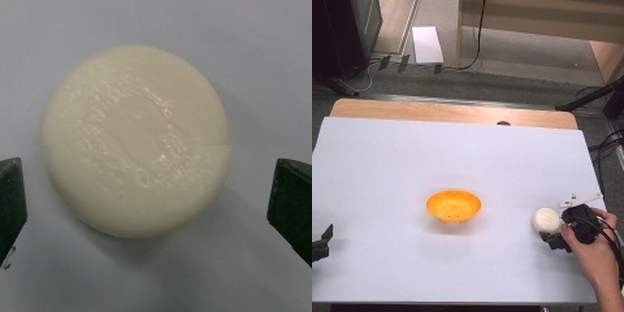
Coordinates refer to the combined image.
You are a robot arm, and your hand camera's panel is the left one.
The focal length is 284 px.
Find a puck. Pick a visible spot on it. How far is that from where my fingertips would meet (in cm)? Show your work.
Where the fingertips would meet: pixel (146, 172), depth ≈ 11.2 cm
Puck: pixel (135, 139), depth ≈ 9.0 cm
Forward = object depth − fingertip depth = 9.0 − 11.2 = -2.2 cm
Right of the fingertips ≈ -0.5 cm
Down from the fingertips ≈ -1.2 cm
Distance = √(forward² + right² + down²) = √((-2.2)² + (-0.5)² + (-1.2)²) = 2.6 cm
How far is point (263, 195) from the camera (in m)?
0.123
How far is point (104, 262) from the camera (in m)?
0.117
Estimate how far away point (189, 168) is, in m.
0.088
